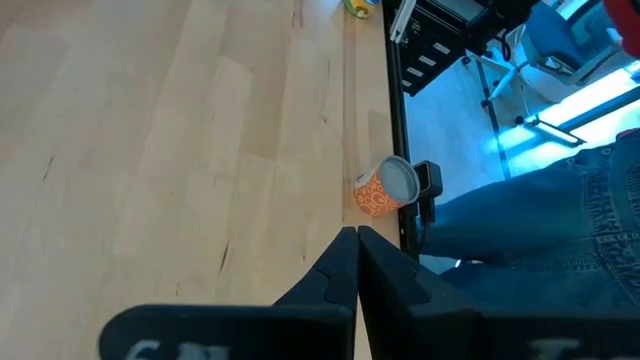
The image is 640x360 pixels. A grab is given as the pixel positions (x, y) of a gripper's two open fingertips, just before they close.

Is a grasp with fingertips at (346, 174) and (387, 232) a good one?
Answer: No

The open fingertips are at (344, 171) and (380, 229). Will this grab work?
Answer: No

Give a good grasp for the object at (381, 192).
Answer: [[368, 160], [400, 216]]

